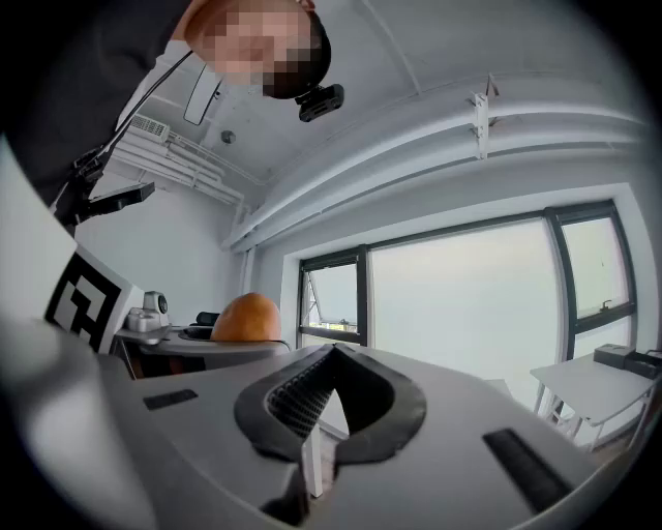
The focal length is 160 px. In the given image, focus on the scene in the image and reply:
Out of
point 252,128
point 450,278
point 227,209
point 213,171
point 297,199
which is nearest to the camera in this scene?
point 450,278

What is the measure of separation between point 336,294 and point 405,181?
136.5 centimetres

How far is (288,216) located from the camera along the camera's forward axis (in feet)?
4.517

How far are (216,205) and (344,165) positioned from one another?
2333mm

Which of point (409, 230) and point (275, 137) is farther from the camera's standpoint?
point (275, 137)

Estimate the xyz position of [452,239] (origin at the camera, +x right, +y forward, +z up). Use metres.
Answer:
(0.980, 1.097, 0.203)

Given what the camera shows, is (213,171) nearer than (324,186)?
No

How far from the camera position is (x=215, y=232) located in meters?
2.058

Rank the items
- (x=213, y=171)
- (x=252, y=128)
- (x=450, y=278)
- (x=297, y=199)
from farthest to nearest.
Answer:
1. (x=213, y=171)
2. (x=252, y=128)
3. (x=297, y=199)
4. (x=450, y=278)

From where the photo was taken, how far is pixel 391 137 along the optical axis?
2.076ft

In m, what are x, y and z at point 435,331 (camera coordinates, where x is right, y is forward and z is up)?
(0.805, 1.043, -0.530)

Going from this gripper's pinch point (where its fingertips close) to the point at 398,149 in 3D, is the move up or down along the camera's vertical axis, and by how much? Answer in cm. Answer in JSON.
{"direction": "up", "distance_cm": 72.9}

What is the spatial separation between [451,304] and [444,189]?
84.6 centimetres

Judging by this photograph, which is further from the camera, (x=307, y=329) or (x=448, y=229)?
(x=307, y=329)

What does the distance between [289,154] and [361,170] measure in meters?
1.600

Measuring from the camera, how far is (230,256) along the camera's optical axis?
7.230 feet

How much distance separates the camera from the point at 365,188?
100.6 cm

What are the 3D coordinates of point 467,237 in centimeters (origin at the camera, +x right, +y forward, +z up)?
(107.6, 102.5, 21.6)

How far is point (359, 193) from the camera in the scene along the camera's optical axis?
1.053 metres

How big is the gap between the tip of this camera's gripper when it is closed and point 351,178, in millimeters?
1069

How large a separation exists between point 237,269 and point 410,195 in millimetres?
2506

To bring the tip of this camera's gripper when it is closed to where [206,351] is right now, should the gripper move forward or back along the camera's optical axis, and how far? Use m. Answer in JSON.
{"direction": "back", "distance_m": 0.033}

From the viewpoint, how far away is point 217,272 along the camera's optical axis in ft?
6.659

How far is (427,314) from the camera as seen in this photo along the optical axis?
111.4 cm

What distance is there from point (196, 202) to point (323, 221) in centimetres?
208.4

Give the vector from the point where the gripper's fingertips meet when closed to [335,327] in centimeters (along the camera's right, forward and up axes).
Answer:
(3.6, 176.4, -73.8)

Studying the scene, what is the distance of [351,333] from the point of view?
1395 millimetres
